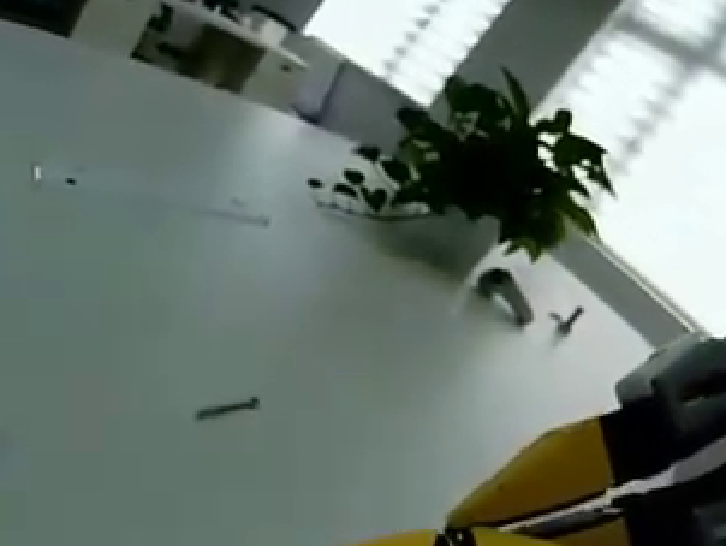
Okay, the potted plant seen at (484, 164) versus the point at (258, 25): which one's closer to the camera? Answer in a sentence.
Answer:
Comparing the potted plant seen at (484, 164) and the point at (258, 25), the smaller distance from the camera belongs to the potted plant seen at (484, 164).
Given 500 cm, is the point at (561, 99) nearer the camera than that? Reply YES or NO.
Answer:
YES.
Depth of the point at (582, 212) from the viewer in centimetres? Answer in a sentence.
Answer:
From the lens, the point at (582, 212) is about 81.1 cm away.
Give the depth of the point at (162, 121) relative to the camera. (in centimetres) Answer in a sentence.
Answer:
The distance from the camera to the point at (162, 121) comes out to 70.5 cm.
